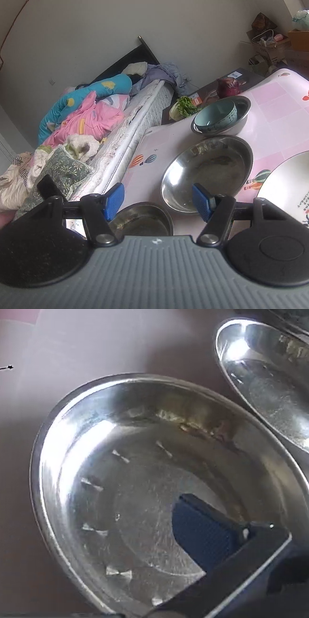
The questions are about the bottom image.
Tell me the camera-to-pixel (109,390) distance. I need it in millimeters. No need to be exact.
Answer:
around 283 millimeters
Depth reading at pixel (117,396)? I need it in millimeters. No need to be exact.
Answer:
around 289 millimeters
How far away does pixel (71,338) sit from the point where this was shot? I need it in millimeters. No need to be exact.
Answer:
around 357 millimeters
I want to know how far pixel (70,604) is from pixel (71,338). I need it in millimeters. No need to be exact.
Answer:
around 235 millimeters
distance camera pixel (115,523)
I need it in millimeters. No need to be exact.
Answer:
around 258 millimeters
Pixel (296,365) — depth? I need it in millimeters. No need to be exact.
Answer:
around 456 millimeters
